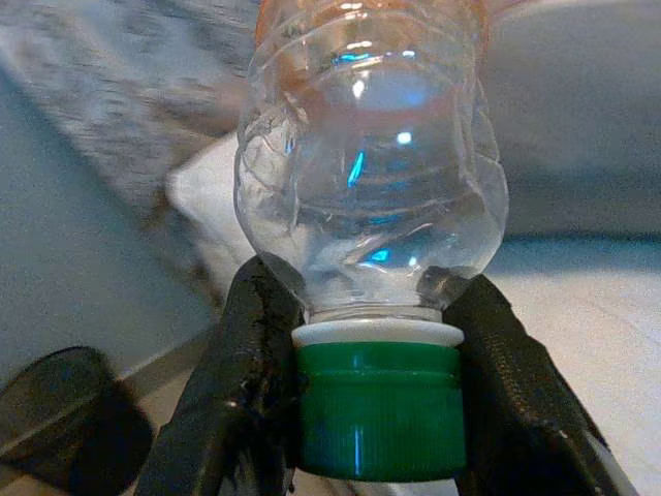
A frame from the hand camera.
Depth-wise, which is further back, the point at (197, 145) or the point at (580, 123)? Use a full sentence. Of the point at (197, 145) and the point at (580, 123), the one with the larger depth is the point at (197, 145).
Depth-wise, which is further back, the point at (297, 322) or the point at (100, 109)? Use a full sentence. Of the point at (297, 322) and the point at (100, 109), the one with the larger depth is the point at (100, 109).
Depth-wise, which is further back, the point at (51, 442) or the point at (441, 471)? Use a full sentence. Of the point at (51, 442) and the point at (441, 471), the one with the larger depth is the point at (51, 442).
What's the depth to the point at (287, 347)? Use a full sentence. In this image, the depth of the point at (287, 347) is roughly 7 cm.
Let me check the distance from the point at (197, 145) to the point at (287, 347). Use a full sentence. Measured in 3D, the distance from the point at (197, 145) to the point at (287, 347) is 71 cm.
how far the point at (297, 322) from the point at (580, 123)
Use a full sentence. The distance separating the point at (297, 322) and the point at (580, 123) is roughly 26 cm.
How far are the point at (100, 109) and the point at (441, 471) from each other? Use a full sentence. Measured point to point, the point at (100, 109) and the point at (441, 471) are 69 cm apart.
